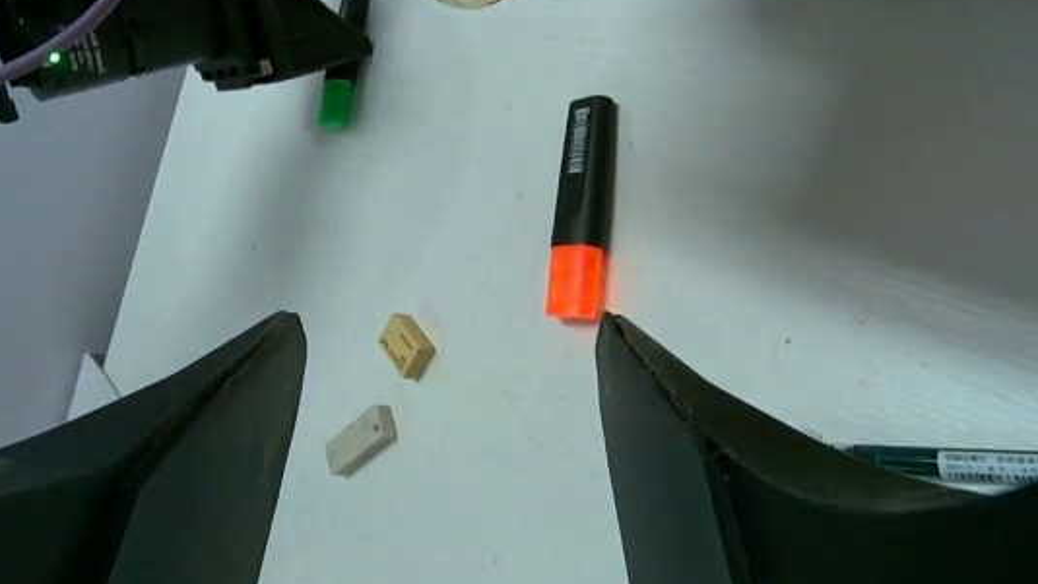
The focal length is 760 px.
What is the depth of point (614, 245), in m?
0.348
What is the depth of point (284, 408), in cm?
13.6
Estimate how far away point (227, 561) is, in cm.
10.7
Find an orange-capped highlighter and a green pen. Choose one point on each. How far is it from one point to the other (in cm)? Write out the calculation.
Orange-capped highlighter: at (586, 171), depth ≈ 35.0 cm
Green pen: at (957, 466), depth ≈ 23.2 cm
Gap in the image plane ≈ 14.2 cm
Depth gap = 35.0 - 23.2 = 11.8 cm
Distance = √(gap in the image plane² + depth gap²) = √(14.2² + 11.8²) = 18.5 cm
